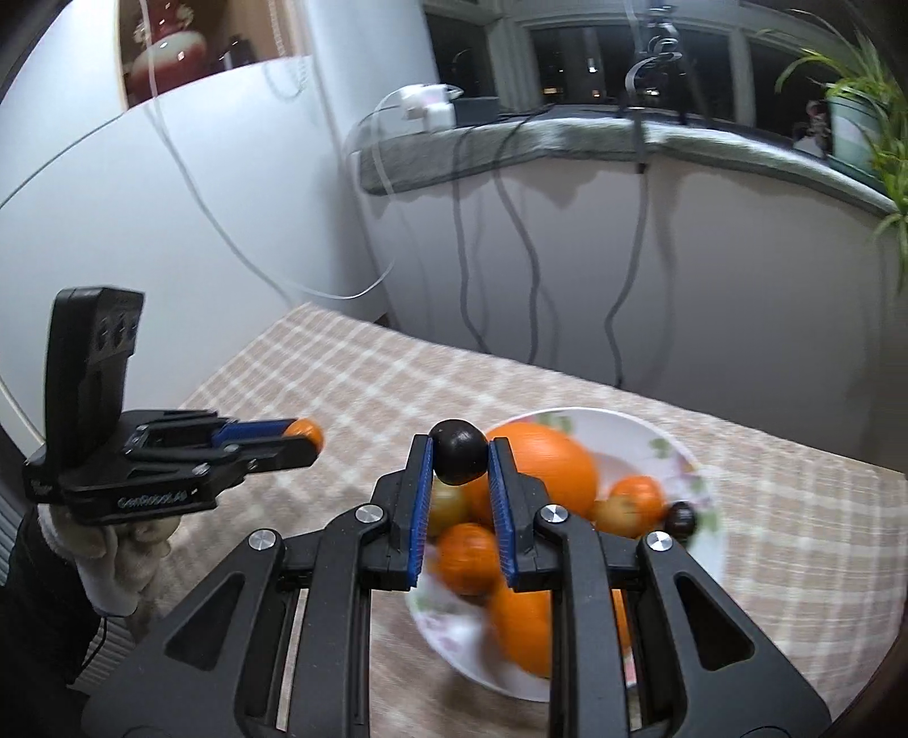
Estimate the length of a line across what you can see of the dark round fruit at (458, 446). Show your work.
Physical size ≈ 2.5 cm
Endpoints: (456, 419), (463, 485)
Apparent size = sqrt((463 - 456)^2 + (485 - 419)^2) = 66 px
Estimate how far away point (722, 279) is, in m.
0.299
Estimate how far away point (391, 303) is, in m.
0.671
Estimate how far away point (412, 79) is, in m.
0.541
